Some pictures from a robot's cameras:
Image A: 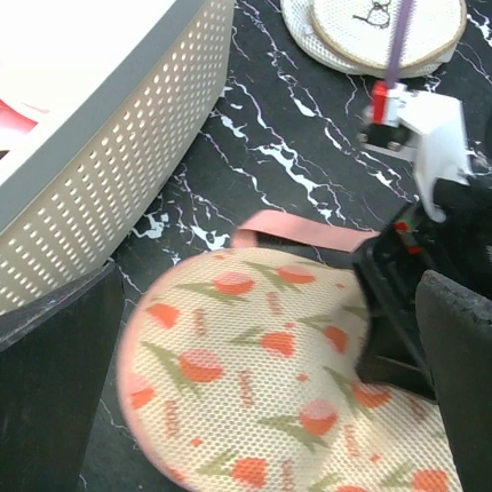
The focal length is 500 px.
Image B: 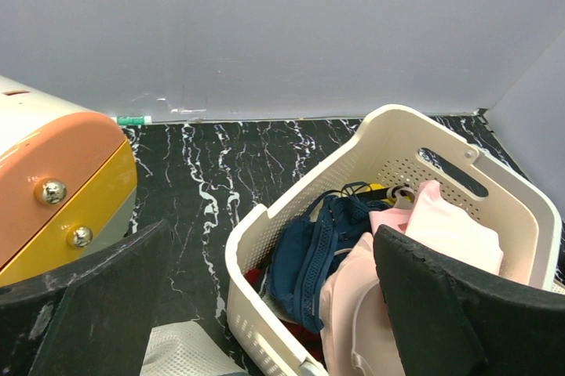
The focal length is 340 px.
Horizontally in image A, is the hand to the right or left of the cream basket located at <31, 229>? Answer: Right.
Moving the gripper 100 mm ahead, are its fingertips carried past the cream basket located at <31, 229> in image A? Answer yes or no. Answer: Yes.
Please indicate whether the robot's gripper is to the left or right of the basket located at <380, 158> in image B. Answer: Left.
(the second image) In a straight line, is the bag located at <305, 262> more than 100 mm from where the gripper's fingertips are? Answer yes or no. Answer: Yes.
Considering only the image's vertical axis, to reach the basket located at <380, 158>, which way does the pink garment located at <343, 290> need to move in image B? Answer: Up.
